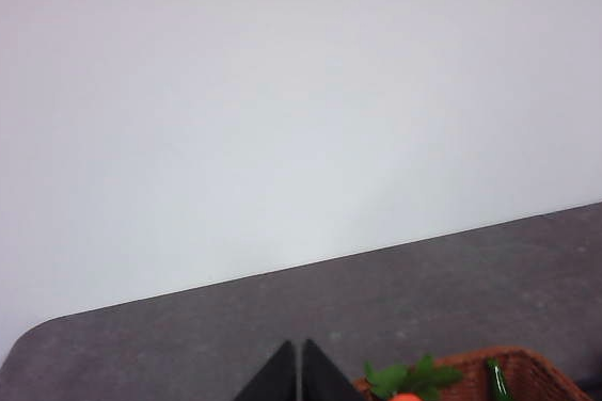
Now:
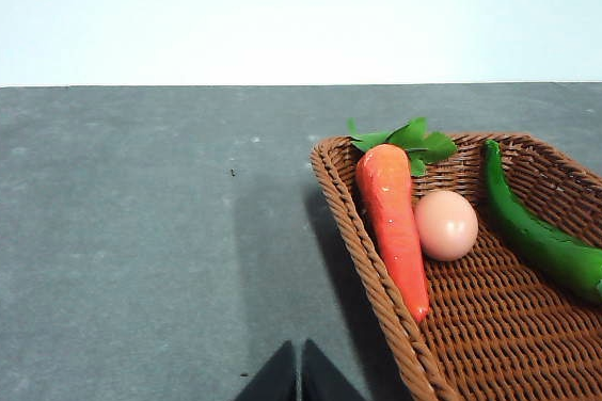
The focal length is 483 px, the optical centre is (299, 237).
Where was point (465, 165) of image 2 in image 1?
[474, 383]
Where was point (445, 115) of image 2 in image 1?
[448, 282]
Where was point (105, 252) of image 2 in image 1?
out of view
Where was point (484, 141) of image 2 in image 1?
[486, 360]
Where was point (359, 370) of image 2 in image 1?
out of view
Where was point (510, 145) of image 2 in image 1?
[510, 359]
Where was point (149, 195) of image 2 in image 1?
out of view
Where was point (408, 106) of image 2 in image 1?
[413, 274]
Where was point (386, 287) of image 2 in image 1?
out of view
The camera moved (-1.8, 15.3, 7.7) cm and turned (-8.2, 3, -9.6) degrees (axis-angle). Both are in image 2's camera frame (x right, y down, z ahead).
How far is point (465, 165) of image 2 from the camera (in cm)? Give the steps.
Match in image 1: (474, 383)
Lens distortion: small
Without the rotation = (474, 383) rotated by (8.2, -3, 9.6) degrees = (421, 332)
Shift in y = 332 - 165 = 167 px
Pixels from centre = 332 - 237 = 95 px
Depth = (focal length × move down - pixels from centre × move ahead) / shift = (483 × 15.3 - 95 × 7.7) / 167 = (7389.9 - 731.5) / 167 = 6658.4 / 167 = 39.9 cm
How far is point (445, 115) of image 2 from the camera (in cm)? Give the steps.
Match in image 1: (448, 282)
Lens distortion: small
Without the rotation = (448, 282) rotated by (8.2, -3, 9.6) degrees = (416, 235)
Shift in y = 235 - 115 = 120 px
Pixels from centre = 235 - 237 = -2 px
Depth = (focal length × move down - pixels from centre × move ahead) / shift = (483 × 15.3 - (-2) × 7.7) / 120 = (7389.9 - (-15.4)) / 120 = 7405.3 / 120 = 61.7 cm
